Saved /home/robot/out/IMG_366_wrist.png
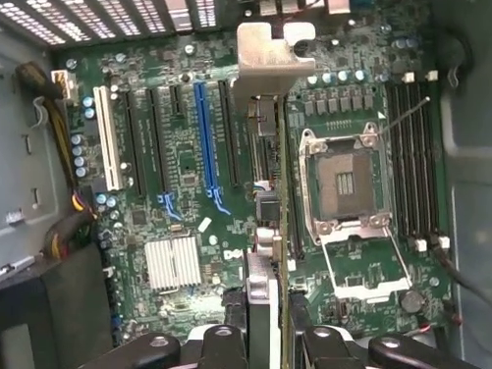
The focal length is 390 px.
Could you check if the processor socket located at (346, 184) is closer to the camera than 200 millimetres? no
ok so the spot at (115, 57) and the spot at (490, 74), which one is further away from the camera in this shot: the spot at (115, 57)
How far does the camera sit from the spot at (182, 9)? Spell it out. two hundred seventy-five millimetres
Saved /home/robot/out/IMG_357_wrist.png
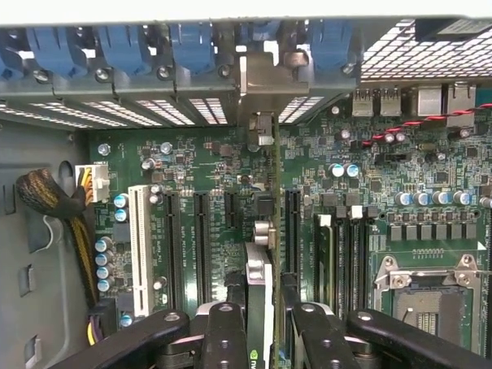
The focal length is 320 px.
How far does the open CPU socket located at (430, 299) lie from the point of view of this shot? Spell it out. two hundred twenty-one millimetres
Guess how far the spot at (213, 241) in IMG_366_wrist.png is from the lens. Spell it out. three hundred thirty-seven millimetres
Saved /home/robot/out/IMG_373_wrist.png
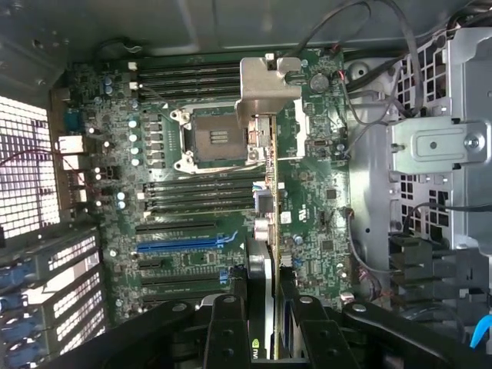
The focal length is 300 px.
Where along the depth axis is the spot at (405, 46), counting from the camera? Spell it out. three hundred thirty-five millimetres
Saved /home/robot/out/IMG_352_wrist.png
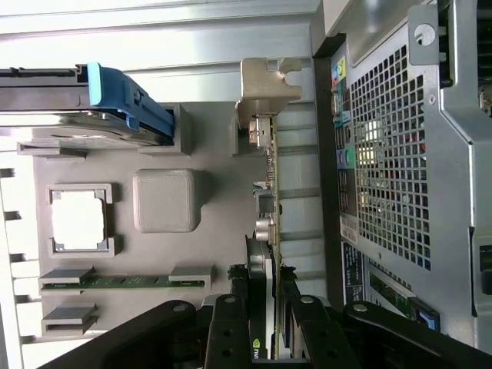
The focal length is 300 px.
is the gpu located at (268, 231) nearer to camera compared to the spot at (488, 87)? yes
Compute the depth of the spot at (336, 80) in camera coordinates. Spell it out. two hundred forty-eight millimetres
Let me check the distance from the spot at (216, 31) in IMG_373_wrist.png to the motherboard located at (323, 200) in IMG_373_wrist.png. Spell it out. two hundred six millimetres
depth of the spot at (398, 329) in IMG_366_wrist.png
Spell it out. three hundred fifty-two millimetres
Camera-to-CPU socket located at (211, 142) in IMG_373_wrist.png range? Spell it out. three hundred thirty-two millimetres
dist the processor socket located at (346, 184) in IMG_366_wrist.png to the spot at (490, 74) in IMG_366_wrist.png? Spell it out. one hundred thirty-three millimetres
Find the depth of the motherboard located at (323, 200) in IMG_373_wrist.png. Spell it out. three hundred forty-two millimetres
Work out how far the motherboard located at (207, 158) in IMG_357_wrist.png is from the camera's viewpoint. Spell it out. two hundred fifteen millimetres
